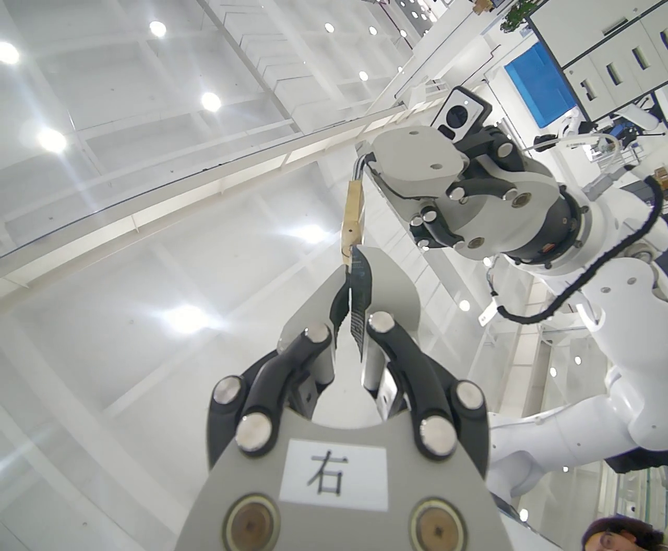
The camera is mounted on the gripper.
Of the spot at (448, 422) and the spot at (173, 442), the shallower in depth is the spot at (448, 422).
From the spot at (371, 37) to the spot at (276, 87) it is 3.16 meters.
Between the spot at (371, 37) and the spot at (213, 15), the one more in the foreground is the spot at (213, 15).
By my estimate, the spot at (278, 198) is 4.48 meters from the camera.
